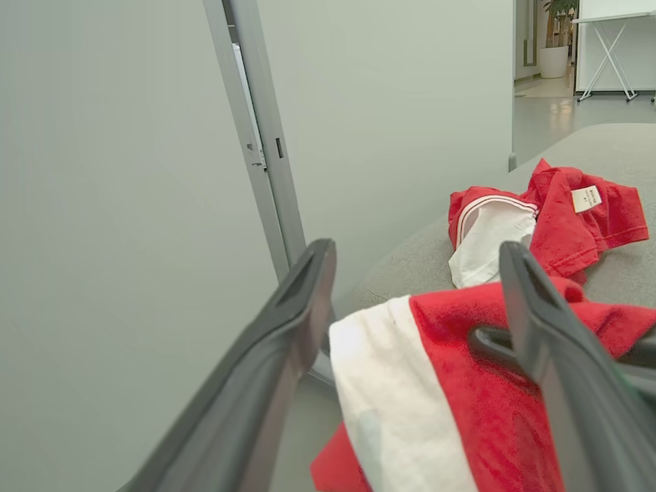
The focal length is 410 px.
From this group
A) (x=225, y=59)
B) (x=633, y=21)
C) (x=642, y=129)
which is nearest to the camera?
(x=225, y=59)

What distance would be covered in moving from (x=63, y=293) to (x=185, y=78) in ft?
1.066

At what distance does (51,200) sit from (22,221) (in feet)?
0.123

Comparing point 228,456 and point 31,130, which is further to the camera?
point 31,130

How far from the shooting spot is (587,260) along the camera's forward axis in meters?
0.382

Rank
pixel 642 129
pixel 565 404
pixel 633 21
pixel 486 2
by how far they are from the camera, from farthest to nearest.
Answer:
1. pixel 633 21
2. pixel 486 2
3. pixel 642 129
4. pixel 565 404

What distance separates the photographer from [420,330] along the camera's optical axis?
0.130 m

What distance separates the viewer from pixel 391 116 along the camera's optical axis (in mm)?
915

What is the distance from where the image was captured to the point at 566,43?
397.7 cm

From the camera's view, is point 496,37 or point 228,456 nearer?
point 228,456

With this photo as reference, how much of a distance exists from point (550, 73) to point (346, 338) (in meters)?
5.251

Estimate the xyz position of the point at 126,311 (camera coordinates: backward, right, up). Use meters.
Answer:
(-0.628, -0.275, -0.091)

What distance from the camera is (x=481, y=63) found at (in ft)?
3.685

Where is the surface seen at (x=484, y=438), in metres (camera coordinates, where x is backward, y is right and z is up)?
(-0.108, 0.043, -0.053)

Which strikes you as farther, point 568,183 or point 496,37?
point 496,37

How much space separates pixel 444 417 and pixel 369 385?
0.95 inches

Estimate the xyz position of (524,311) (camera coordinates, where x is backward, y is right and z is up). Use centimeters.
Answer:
(-7.9, 4.0, -1.4)

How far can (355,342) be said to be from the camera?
0.447 feet

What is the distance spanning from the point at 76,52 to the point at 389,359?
0.571 metres

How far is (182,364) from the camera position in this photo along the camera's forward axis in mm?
699

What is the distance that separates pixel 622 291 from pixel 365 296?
0.311 m

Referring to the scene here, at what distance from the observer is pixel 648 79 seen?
302.1cm

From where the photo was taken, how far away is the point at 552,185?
41.7 cm
